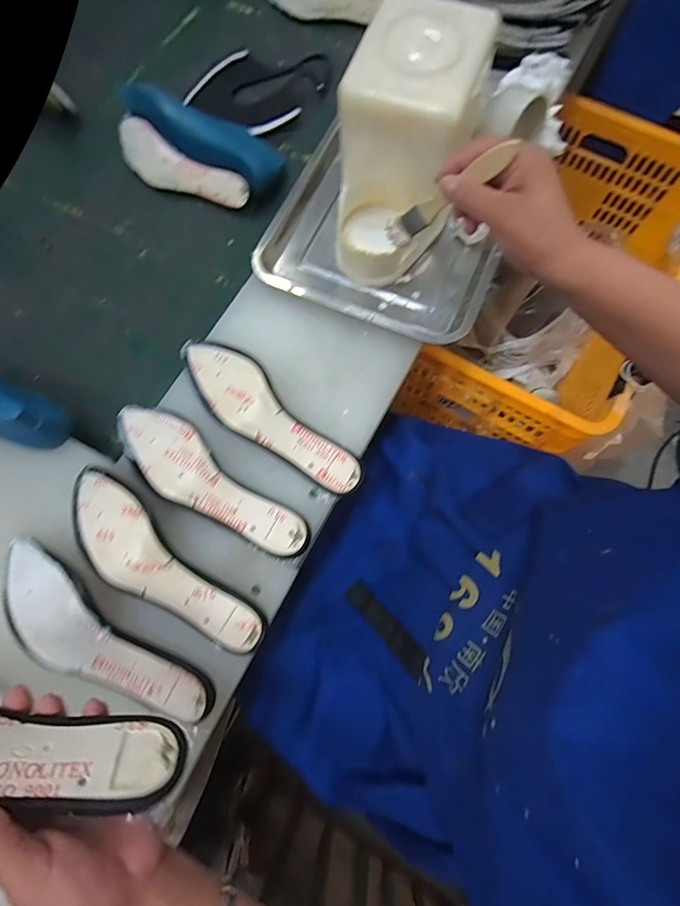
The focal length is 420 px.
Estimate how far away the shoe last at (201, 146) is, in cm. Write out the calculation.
Opposite edges: (119, 121), (274, 192)
Physical size ≈ 25.5 cm
Size in the image = √((274 - 119)² + (192 - 121)²) = 170 px
Depth = focal length × physical size / size in the image = 420 × 25.5 / 170 = 63.0 cm
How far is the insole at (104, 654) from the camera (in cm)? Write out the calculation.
Opposite edges: (6, 556), (202, 718)
Physical size ≈ 24.6 cm
Size in the image = √((202 - 6)² + (718 - 556)²) = 254 px
Depth = focal length × physical size / size in the image = 420 × 24.6 / 254 = 40.7 cm
